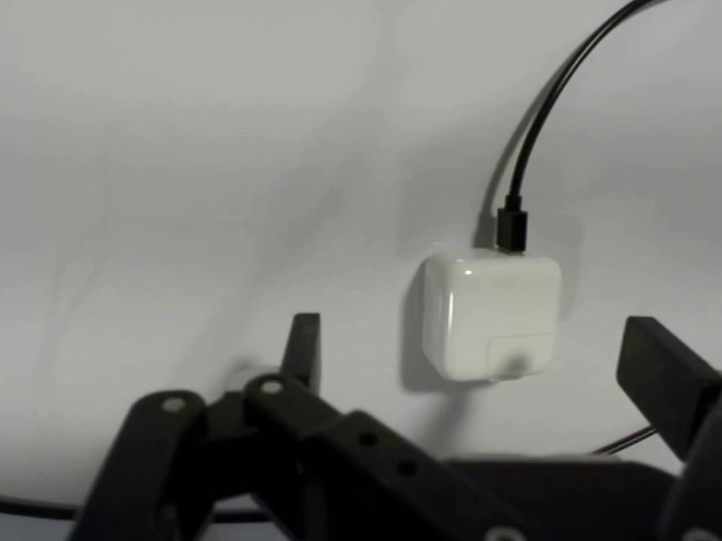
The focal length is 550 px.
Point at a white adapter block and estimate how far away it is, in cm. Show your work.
Position in the image: (490, 290)
Edge pixels: (423, 314), (557, 316)
Apparent size = √((557 − 423)² + (316 − 314)²) = 134 px
True size ≈ 5.0 cm
Depth = focal length × true size / apparent size = 550 × 5.0 / 134 = 20.5 cm
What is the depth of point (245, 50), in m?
0.185
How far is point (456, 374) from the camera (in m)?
0.204
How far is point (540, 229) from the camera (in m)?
0.223
